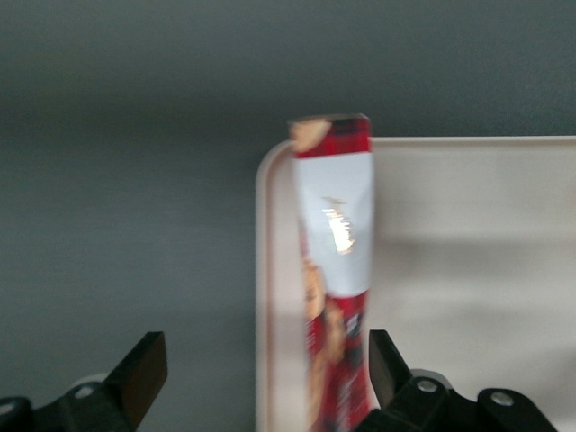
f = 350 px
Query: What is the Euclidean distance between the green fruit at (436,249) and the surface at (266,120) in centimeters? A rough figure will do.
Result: The camera can't see the green fruit from here.
Query: Need depth of the surface at (402,17) from the camera. Measure in centimeters. A rough figure will do.
Result: 26 cm.
